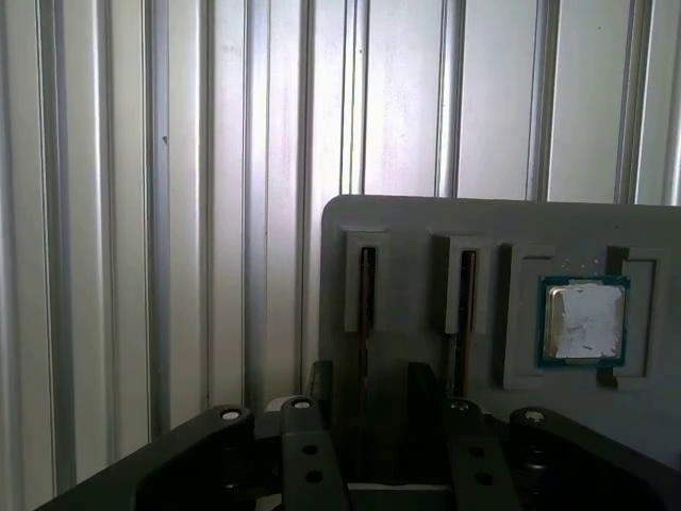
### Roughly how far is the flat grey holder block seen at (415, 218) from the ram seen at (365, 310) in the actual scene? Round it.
4cm

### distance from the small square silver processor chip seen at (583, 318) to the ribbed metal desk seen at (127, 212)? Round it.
19cm

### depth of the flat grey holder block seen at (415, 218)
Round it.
17cm

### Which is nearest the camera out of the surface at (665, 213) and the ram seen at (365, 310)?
the ram seen at (365, 310)

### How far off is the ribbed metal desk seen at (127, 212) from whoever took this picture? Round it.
17cm

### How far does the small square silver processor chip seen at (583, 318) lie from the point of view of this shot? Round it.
16cm

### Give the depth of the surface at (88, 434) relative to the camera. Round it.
18cm

